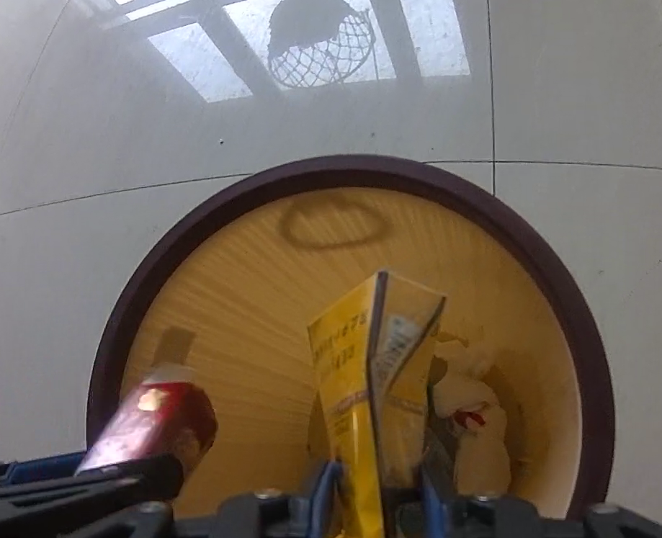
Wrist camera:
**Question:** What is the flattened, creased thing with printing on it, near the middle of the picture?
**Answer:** It is a crumpled piece of packaging, like a box or carton.

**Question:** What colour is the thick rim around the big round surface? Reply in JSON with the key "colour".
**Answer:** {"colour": "dark brown"}

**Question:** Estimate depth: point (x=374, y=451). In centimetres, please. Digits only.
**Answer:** 12

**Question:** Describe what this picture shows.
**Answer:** A robot gripper is over a round, rimmed surface with a few items around it, on a shiny tiled floor that reflects bright windows and a net.

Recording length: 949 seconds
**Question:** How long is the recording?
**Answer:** The recording is 949 seconds long.

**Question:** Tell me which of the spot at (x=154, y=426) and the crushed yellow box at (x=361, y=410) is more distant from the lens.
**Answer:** spot at (x=154, y=426)

